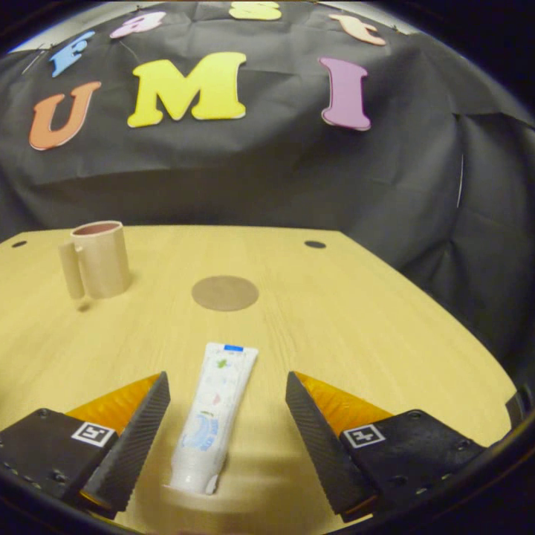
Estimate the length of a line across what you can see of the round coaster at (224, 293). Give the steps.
Physical size ≈ 9.4 cm
Edge pixels: (191, 293), (258, 293)
Size in pixels = 258 - 191 = 67 px
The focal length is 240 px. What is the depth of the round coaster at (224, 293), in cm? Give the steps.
Depth = focal length * physical size / size in pixels = 240 * 9.4 / 67 = 33.7 cm
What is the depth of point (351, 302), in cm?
30.9
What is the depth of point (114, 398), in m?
0.102
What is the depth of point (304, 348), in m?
0.227
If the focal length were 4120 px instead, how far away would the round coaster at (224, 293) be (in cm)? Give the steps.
Depth = focal length * physical size / size in pixels = 4120 * 9.4 / 67 = 578.0 cm
